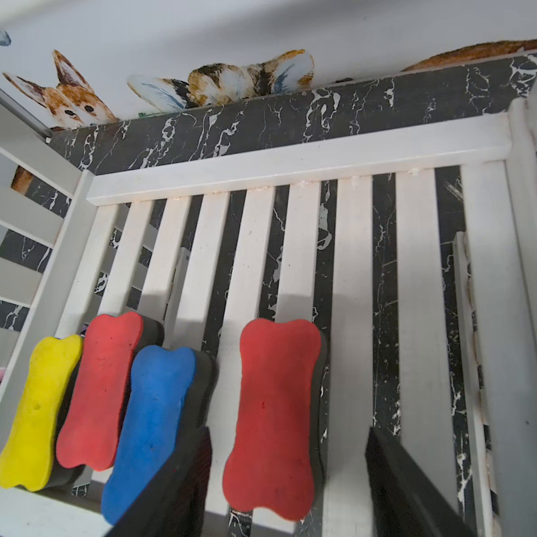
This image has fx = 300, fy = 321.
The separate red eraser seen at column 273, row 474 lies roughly 29 mm from the fingertips.
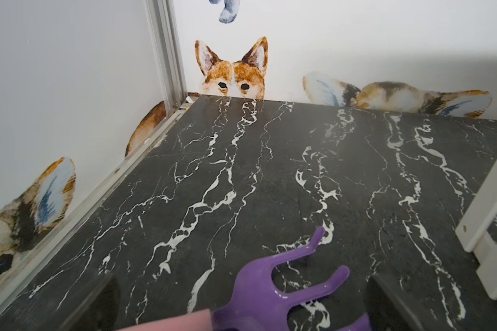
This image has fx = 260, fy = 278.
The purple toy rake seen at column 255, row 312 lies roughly 112 mm from the fingertips.
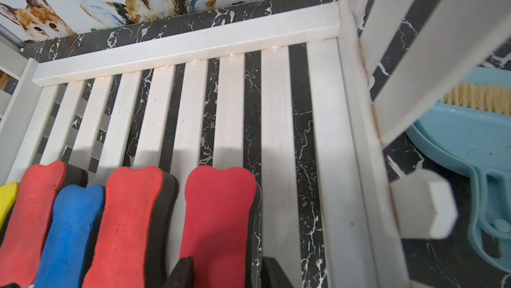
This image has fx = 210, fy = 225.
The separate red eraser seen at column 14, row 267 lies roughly 130 mm from the fingertips.
